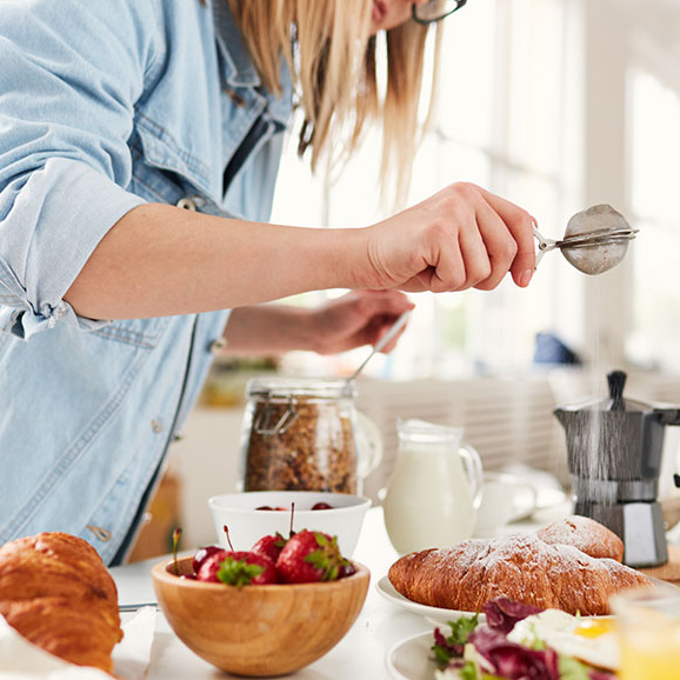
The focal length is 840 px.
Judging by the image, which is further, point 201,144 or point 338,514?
point 201,144

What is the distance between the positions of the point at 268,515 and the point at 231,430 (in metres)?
2.79

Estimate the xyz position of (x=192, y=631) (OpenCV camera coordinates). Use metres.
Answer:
(-0.10, 0.21, 0.60)

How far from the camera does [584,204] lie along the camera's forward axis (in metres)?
6.10

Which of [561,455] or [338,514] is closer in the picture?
[338,514]

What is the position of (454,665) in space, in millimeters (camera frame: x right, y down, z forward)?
(78, 222, 574)

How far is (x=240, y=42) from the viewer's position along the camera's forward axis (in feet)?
3.73

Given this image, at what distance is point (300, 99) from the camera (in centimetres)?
127

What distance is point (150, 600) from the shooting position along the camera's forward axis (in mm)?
887

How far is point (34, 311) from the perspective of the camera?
31.1 inches

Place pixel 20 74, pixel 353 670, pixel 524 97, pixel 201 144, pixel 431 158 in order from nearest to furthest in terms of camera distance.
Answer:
pixel 353 670 → pixel 20 74 → pixel 201 144 → pixel 431 158 → pixel 524 97

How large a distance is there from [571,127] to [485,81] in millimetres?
1225

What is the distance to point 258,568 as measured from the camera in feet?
1.93

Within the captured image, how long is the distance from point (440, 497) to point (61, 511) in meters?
0.49

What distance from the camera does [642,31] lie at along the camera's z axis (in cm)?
678

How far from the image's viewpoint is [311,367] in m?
3.92

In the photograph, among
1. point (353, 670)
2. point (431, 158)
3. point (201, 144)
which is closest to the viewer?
point (353, 670)

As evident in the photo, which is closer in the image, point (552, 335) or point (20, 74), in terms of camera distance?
point (20, 74)

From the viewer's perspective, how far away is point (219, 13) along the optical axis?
3.68ft

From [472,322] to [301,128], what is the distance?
3810 millimetres

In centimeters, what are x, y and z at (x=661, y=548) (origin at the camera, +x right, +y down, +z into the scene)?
(40, 26, 103)

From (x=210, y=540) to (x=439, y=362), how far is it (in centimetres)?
176

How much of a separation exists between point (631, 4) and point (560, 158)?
1.42 meters
